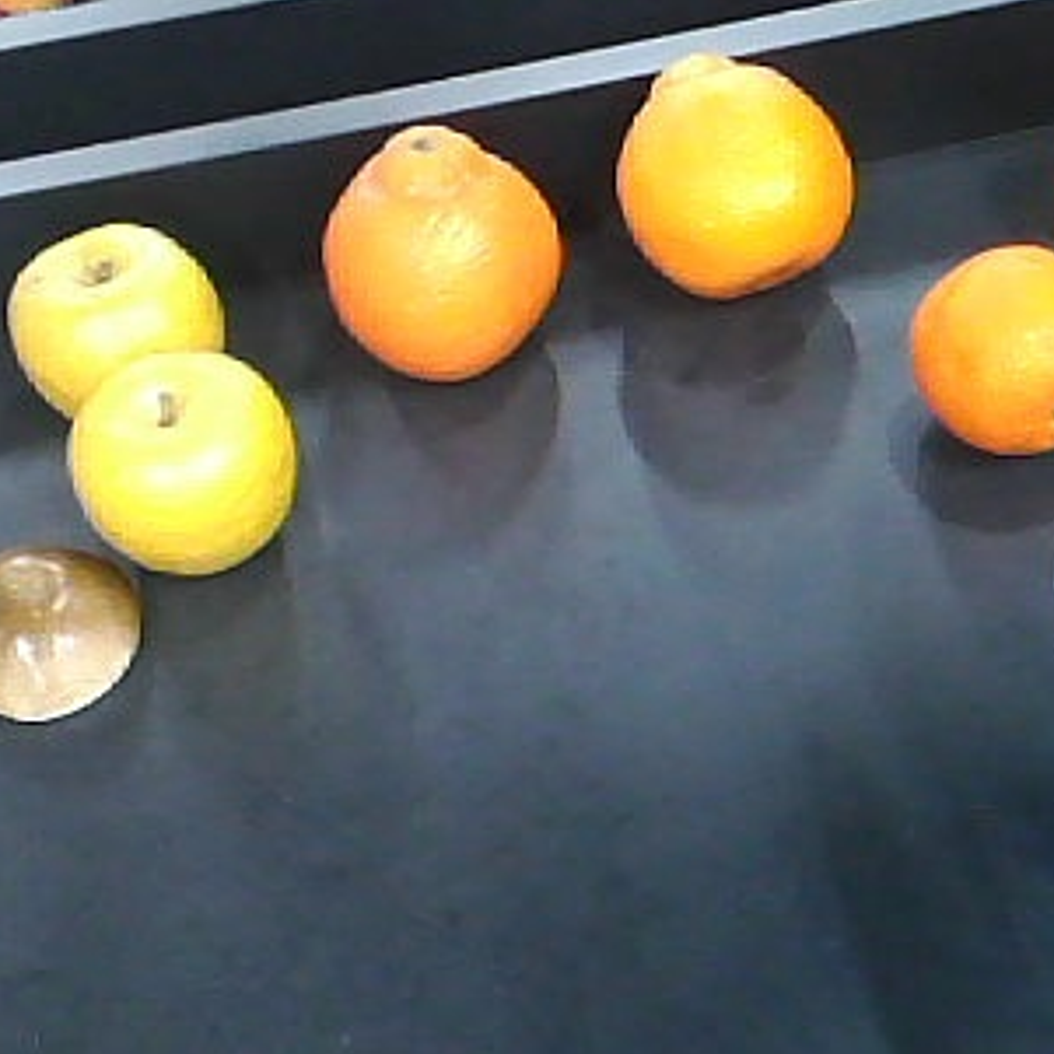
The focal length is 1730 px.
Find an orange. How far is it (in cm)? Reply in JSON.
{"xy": [737, 183], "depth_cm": 67.1}
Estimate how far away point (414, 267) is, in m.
0.663
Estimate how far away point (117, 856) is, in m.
0.585
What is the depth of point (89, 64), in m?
0.790
